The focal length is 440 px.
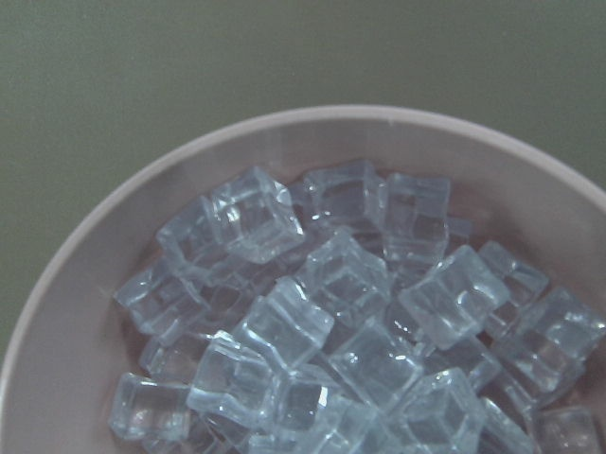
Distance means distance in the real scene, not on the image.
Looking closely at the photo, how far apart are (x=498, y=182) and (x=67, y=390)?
14.7 centimetres

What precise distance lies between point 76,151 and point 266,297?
0.141m

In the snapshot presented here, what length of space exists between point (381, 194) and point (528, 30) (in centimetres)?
12.3

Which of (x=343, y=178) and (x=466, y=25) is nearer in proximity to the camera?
(x=343, y=178)

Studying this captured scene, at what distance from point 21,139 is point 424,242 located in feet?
0.684

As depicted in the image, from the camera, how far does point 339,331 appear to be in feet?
0.483

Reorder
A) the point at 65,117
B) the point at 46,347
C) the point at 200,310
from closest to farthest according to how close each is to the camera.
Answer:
the point at 46,347, the point at 200,310, the point at 65,117

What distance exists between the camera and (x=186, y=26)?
215 mm

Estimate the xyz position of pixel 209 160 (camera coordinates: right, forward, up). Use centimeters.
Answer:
(-2.6, 12.0, 1.9)

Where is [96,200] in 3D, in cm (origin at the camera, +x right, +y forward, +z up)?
(-10.4, 22.2, 1.4)

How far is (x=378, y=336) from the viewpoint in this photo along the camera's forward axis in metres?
0.146

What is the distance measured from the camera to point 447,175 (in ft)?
0.430

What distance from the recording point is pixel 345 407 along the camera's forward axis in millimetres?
141

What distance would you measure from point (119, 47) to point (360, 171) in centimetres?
15.4

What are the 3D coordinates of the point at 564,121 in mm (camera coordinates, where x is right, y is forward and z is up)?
(117, 196, 48)

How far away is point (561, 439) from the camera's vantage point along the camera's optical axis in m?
0.149

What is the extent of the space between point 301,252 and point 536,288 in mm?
80

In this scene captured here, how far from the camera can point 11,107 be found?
0.741 feet

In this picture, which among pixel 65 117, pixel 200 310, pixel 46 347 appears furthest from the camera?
pixel 65 117

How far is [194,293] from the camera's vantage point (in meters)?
0.149

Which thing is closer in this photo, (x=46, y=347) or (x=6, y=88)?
(x=46, y=347)

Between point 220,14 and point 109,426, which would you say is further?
point 220,14

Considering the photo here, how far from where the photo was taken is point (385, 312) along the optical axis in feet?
0.479
